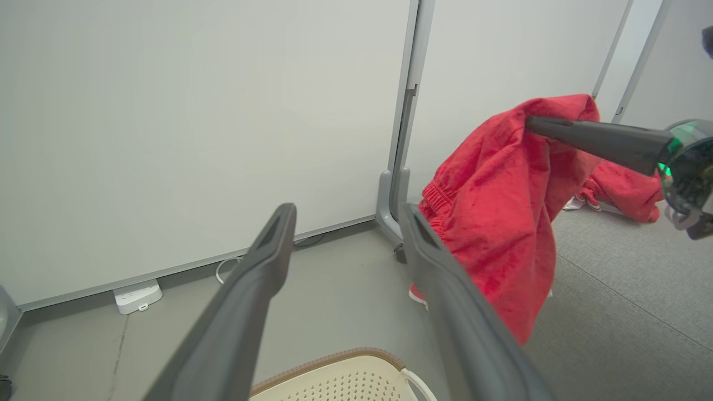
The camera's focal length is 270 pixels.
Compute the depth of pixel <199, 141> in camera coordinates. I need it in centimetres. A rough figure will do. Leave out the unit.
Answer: 57
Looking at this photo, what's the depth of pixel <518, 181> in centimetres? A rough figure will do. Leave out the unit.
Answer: 18
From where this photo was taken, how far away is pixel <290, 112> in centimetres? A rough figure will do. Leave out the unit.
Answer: 64
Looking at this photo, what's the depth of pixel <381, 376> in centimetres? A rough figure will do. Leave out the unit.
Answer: 44
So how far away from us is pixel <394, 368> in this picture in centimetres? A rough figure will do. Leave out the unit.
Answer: 41
